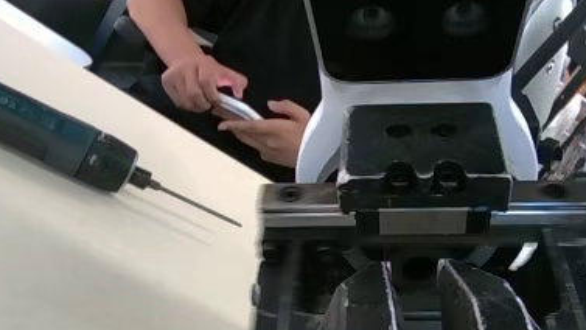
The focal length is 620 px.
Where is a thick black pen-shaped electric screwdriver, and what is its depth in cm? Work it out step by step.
Location: (2, 105)
Opposite edges: (40, 160), (63, 114)
Size in the image = sqrt((63 - 40)**2 + (160 - 114)**2) = 51 px
Physical size ~ 3.5 cm
Depth = focal length * physical size / size in the image = 620 * 3.5 / 51 = 42.5 cm
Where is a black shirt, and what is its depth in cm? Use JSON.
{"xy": [241, 14], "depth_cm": 109.8}
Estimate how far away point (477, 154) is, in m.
0.130
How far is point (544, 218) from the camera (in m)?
0.132
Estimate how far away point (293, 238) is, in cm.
13.6
